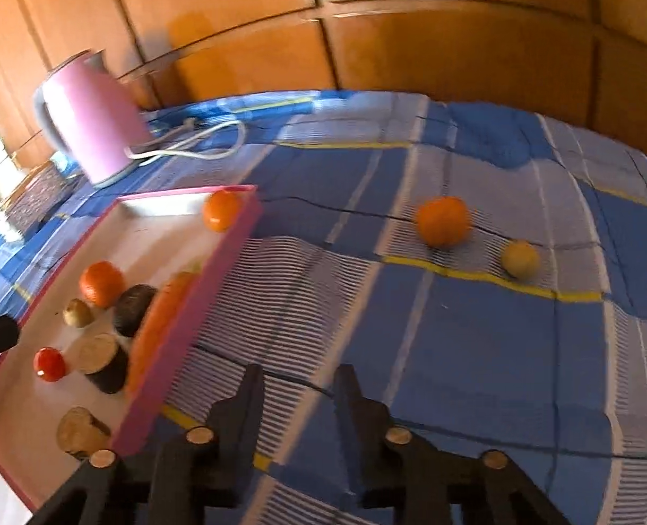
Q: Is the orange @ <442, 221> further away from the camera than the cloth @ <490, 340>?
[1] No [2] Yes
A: [2] Yes
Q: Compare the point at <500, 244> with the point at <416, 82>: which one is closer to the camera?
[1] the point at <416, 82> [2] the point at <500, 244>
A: [2] the point at <500, 244>
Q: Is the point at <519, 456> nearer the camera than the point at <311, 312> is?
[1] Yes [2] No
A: [1] Yes
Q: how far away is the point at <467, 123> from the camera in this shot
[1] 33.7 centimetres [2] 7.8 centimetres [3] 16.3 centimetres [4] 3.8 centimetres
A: [1] 33.7 centimetres
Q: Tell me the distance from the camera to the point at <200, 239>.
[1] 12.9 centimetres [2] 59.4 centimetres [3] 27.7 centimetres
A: [3] 27.7 centimetres
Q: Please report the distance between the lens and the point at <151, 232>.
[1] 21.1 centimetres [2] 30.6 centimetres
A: [2] 30.6 centimetres
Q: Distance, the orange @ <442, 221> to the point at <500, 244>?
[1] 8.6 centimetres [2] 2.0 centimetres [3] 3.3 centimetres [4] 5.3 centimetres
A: [4] 5.3 centimetres
